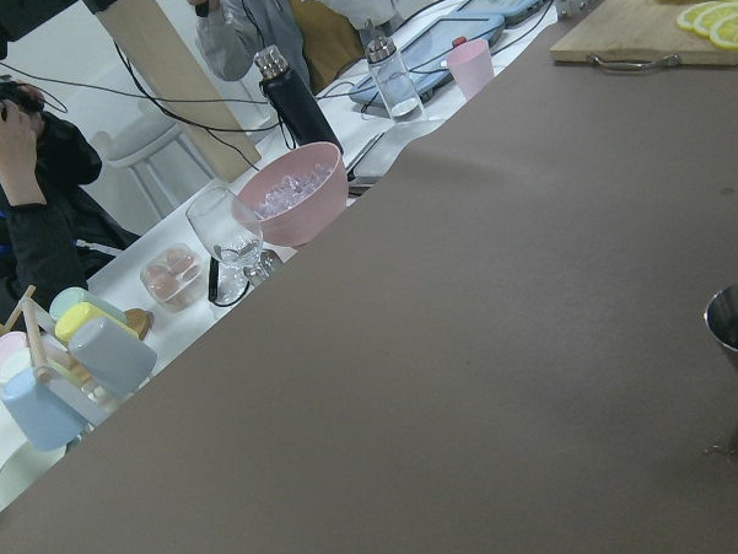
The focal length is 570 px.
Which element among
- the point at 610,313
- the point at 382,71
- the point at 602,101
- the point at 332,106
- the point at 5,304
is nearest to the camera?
the point at 610,313

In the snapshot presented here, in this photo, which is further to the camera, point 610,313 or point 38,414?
point 38,414

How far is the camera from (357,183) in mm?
932

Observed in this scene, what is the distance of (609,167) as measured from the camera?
556mm

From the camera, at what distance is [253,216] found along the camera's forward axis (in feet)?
2.43

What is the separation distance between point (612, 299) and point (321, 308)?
0.948 feet

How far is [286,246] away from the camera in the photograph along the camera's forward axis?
88.5cm

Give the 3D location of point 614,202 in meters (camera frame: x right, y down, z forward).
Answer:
(0.223, -0.068, 0.519)

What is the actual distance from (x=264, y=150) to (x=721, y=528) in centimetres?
116.3

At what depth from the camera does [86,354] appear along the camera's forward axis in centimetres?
66.9

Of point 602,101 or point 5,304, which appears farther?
point 5,304

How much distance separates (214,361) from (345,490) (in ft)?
0.84

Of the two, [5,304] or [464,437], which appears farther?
[5,304]

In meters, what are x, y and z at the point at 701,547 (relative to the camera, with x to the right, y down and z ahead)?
(0.178, 0.144, 0.300)

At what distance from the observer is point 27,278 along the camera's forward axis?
107.2 centimetres

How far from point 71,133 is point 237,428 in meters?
1.01

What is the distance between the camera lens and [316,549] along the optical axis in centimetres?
40.5

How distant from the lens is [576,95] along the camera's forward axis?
2.220 ft

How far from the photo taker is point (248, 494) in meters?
0.47

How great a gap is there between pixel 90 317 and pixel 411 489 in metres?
0.51

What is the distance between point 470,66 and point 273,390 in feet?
2.19

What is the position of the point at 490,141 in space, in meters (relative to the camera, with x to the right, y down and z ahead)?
(0.146, -0.163, 0.689)

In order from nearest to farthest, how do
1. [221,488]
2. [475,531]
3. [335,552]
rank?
[475,531] → [335,552] → [221,488]
